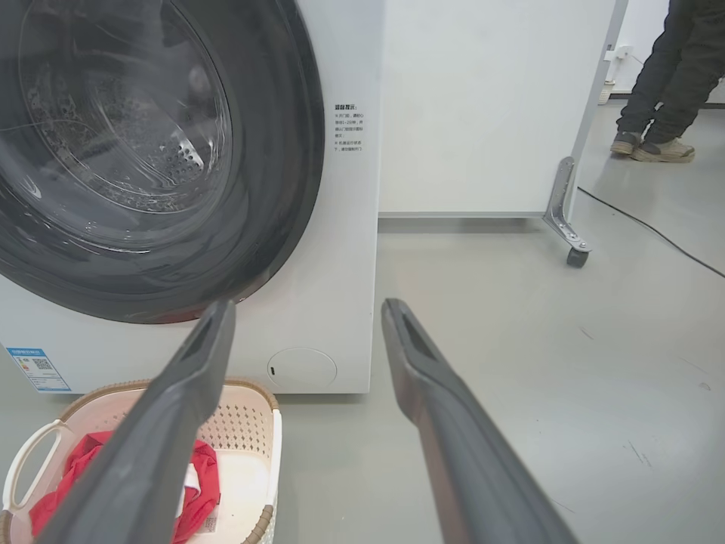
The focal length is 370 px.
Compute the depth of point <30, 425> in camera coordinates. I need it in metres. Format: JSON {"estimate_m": 0.560}
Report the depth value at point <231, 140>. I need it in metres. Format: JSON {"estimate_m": 0.386}
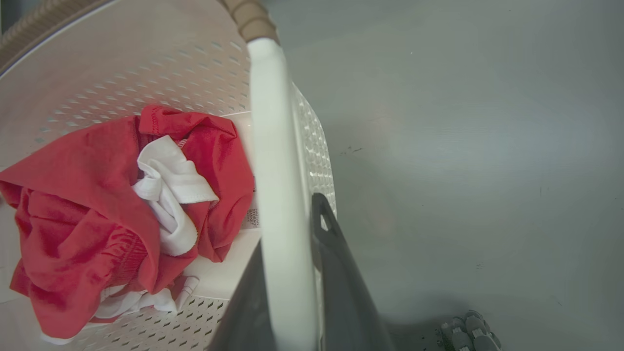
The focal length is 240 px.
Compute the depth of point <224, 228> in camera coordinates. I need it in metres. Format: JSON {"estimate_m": 0.220}
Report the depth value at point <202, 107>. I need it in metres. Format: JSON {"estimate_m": 0.214}
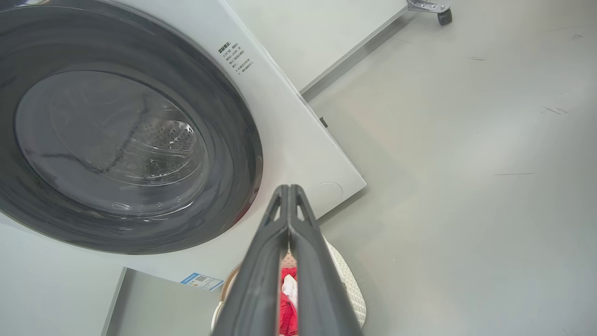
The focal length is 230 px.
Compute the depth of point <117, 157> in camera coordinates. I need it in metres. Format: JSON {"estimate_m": 0.444}
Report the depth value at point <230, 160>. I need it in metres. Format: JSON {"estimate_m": 0.422}
